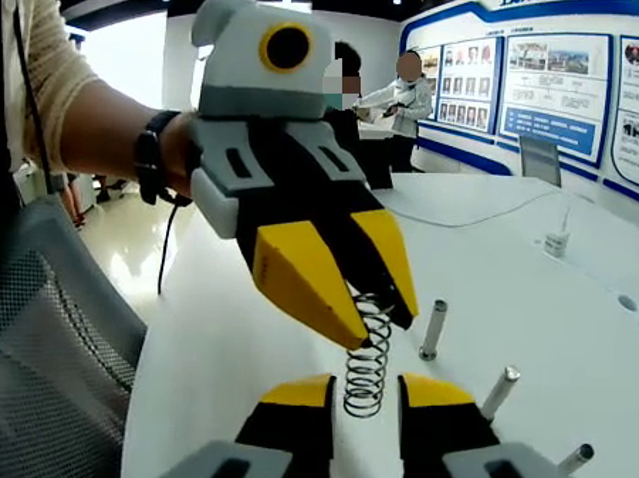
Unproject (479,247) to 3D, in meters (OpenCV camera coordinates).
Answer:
(0.248, 0.014, 0.422)

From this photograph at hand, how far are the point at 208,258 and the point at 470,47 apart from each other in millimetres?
3467

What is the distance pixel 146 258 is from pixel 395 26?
471.6 centimetres

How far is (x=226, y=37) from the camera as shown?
4.58 inches

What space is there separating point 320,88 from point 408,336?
220 millimetres

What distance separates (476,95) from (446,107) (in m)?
0.554

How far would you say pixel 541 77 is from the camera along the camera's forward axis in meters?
1.719

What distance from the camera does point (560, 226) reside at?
508 mm

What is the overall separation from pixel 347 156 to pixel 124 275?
2.056m

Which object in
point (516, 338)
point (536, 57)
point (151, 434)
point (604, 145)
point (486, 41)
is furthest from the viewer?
point (486, 41)

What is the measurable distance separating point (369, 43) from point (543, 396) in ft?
16.378

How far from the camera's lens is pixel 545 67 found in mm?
1641

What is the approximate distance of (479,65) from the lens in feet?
8.031

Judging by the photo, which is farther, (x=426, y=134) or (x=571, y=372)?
(x=426, y=134)

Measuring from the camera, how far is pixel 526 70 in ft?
6.112

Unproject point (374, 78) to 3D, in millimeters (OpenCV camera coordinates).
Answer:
(778, -2518, 4175)

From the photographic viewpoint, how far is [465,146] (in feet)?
9.638

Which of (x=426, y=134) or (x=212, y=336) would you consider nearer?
(x=212, y=336)

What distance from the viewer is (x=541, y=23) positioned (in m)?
1.508

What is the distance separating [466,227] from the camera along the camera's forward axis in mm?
490

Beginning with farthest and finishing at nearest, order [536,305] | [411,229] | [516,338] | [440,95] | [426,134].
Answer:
[426,134]
[440,95]
[411,229]
[536,305]
[516,338]

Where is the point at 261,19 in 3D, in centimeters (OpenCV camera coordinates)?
(-3.2, -10.4, 11.4)

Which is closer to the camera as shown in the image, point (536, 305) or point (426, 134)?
point (536, 305)
